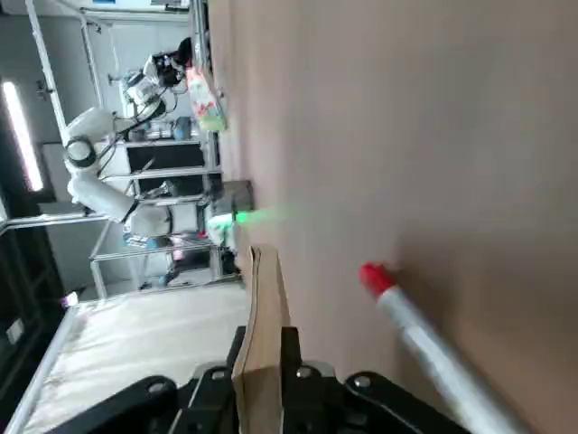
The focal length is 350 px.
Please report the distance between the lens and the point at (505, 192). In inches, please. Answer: 5.4 in
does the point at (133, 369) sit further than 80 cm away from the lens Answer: yes
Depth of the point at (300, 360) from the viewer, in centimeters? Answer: 11.9 cm
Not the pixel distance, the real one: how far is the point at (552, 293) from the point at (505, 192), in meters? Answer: 0.040 m
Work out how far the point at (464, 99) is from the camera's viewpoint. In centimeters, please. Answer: 15.2 cm
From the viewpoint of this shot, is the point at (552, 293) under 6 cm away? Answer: no
